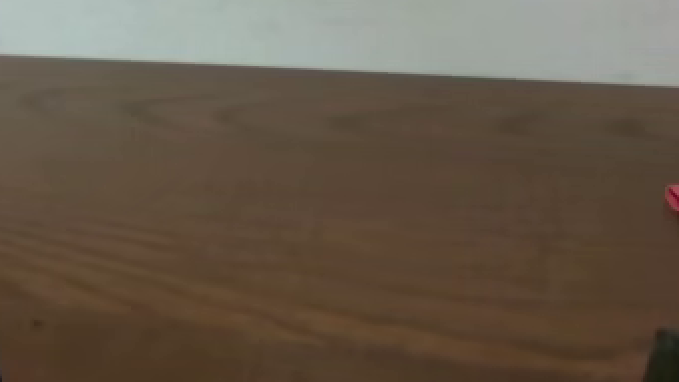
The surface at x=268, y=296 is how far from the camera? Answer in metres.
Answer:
0.372 m
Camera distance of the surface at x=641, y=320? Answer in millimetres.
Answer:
345 mm
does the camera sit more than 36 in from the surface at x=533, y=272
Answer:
nope
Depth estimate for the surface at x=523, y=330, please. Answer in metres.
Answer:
0.343 m
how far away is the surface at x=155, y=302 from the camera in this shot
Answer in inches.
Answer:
14.6 in
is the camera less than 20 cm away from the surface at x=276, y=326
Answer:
nope
